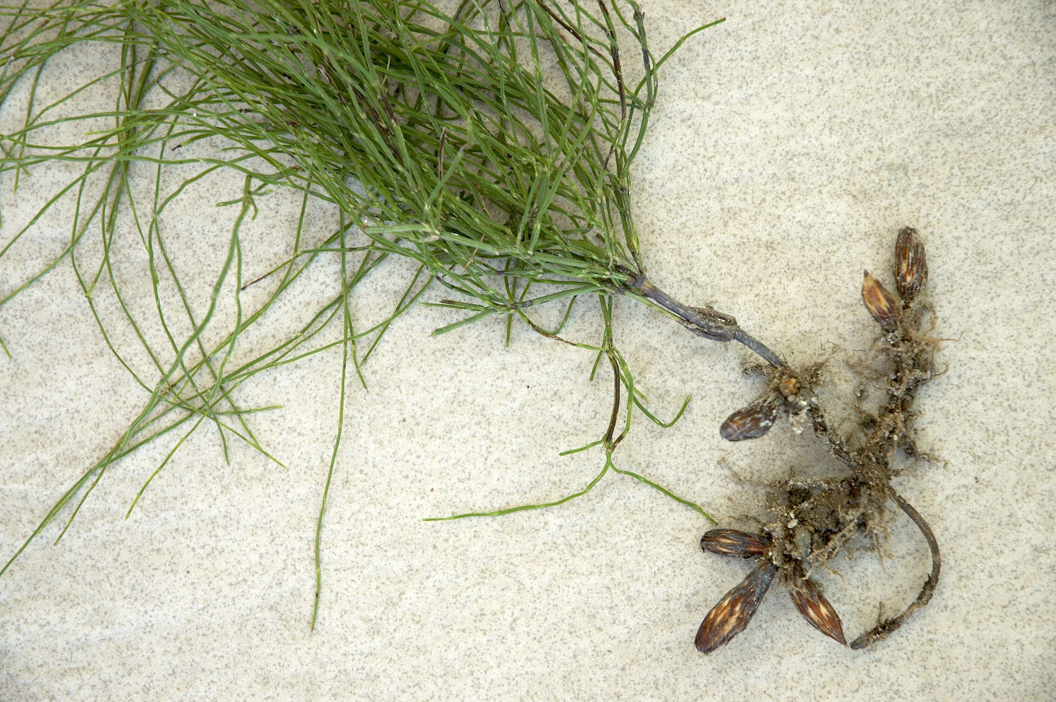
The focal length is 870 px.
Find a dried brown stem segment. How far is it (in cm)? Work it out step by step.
Position in the image: (701, 319)
Edges: (621, 270), (784, 363)
Size in pixels = √((784 - 621)² + (363 - 270)²) = 188 px
Actual size ≈ 3.8 cm
Depth = focal length · actual size / size in pixels = 870 · 3.8 / 188 = 17.6 cm
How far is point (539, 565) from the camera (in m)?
0.188
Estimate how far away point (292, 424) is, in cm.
19.0
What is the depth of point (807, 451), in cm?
18.6
